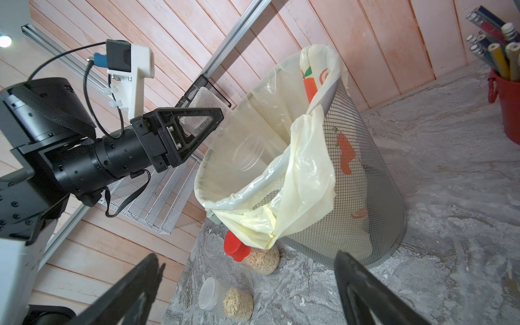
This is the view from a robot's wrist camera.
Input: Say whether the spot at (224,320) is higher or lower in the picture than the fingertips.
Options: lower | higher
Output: lower
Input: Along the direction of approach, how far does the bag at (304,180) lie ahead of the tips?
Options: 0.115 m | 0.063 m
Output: 0.063 m
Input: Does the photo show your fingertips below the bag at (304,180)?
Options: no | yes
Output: yes
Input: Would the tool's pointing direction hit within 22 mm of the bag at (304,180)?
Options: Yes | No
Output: No
